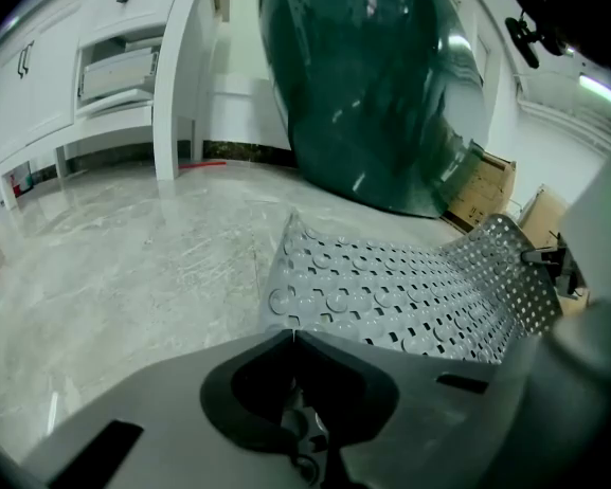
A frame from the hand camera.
Prompt: Which would the camera see as farther away: the mat at (400,294) or point (203,347)? Answer in JSON.
Response: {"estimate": "mat at (400,294)"}

Prompt: how far away is point (388,220) from the mat at (400,294)
(Unit: metres) Answer in JSON.
Response: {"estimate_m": 0.316}

Prompt: Which of point (377,263) or point (388,220) is the shorter distance from the camera? Answer in JSON.
Response: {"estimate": "point (377,263)"}

Prompt: Find the distance between point (334,203) and the camera. (Unit: metres) Answer in JSON.
Response: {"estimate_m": 0.423}

Prompt: What's the distance from my viewpoint to point (274,193), in metres? Answer in JSON.
Response: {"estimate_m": 0.387}

Prompt: Point (383,258) and point (192,246): which one is nearer to the camera? Answer in JSON.
Response: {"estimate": "point (192,246)"}

